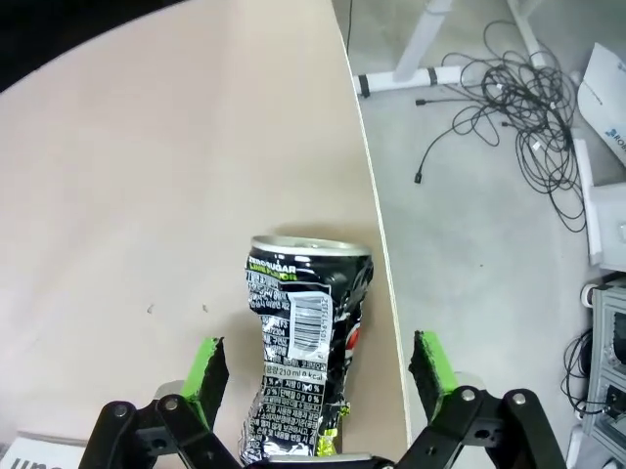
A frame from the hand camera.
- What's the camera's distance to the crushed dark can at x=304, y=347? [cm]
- Approximately 13.1 cm
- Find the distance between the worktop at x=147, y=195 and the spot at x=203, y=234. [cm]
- Approximately 4.0 cm
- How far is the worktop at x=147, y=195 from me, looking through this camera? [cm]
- Approximately 17.5 cm
